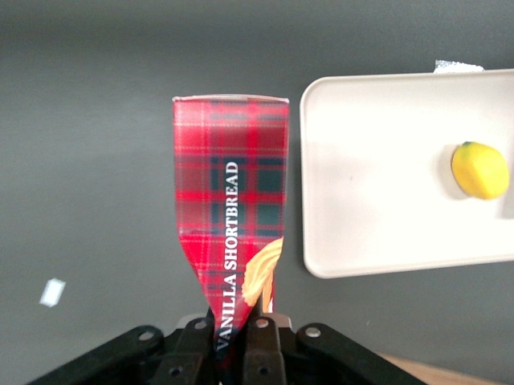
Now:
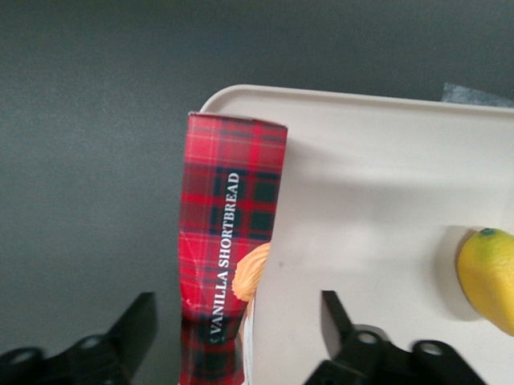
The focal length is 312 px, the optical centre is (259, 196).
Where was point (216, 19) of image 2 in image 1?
[302, 41]
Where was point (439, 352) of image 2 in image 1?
on the gripper
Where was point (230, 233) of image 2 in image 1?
moved
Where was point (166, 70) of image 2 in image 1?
[277, 74]
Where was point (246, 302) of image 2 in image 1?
moved
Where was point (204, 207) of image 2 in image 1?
moved
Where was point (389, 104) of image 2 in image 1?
[404, 77]
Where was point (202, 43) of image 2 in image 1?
[295, 56]
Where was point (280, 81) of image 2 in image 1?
[341, 72]
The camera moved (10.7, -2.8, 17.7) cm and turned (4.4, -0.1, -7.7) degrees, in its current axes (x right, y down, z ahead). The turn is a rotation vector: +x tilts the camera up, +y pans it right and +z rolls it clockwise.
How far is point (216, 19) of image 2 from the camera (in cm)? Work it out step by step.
Same point in image 1: (302, 41)
Lens distortion: small
Corrected for the turn = (302, 41) rotated by (-4.4, 0.1, 7.7) degrees = (319, 77)
Shift in x = 319 − 216 = 103 px
Pixels from centre = 319 − 259 = 60 px
Depth = (focal length × move right − pixels from centre × move ahead) / shift = (312 × 10.7 − 60 × 17.7) / 103 = (3338.4 − 1062) / 103 = 2276.4 / 103 = 22.1 cm
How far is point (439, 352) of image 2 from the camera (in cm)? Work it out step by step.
Same point in image 1: it moves with the camera, so can't triangulate
Estimated depth ≈ 9.5 cm
